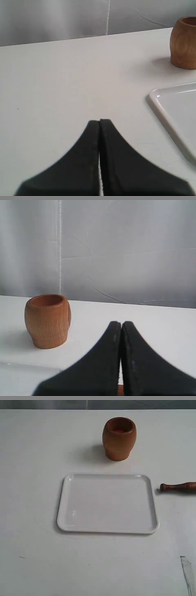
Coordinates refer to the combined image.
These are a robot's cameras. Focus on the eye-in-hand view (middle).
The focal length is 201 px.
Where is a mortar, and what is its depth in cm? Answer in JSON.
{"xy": [48, 320], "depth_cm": 44.9}
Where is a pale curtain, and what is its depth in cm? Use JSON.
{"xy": [143, 249], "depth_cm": 76.8}
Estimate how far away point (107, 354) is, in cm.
7.8
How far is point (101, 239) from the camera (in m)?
0.78
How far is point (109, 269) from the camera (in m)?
0.81
